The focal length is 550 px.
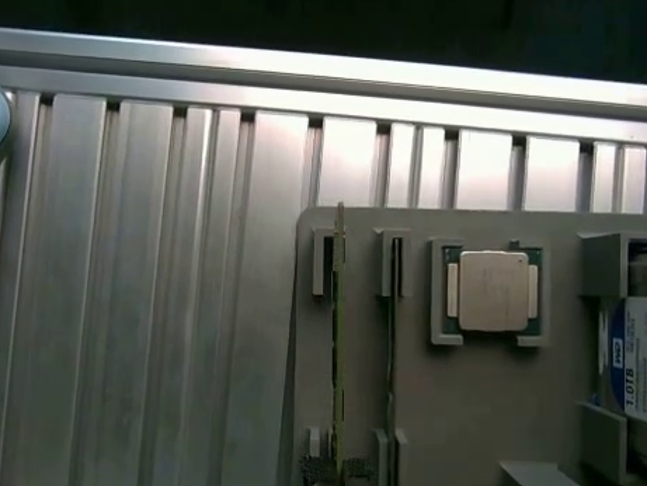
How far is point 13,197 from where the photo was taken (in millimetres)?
319

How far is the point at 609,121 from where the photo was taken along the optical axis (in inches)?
12.94

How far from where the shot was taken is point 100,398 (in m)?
0.309

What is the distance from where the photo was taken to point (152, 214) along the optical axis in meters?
0.320

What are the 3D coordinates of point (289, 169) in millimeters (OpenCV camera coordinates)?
(-20, -43, 323)

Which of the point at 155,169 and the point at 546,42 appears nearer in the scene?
the point at 155,169

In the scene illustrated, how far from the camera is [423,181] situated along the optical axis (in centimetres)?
32.4

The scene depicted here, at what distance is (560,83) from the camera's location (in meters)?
0.331

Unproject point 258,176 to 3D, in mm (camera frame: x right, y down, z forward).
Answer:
(-38, -38, 323)

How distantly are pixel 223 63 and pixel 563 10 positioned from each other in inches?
45.98

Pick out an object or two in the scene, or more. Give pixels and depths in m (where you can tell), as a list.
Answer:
- ram (338, 357)
- CPU (491, 291): 0.297 m
- grey holder (479, 415): 0.304 m

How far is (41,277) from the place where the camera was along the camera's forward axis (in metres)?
0.315

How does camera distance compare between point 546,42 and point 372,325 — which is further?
point 546,42

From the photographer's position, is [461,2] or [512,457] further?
[461,2]

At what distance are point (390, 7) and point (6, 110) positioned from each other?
109.0cm

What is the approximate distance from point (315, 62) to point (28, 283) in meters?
0.211

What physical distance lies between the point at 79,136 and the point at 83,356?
0.419ft

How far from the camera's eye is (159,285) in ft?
1.040
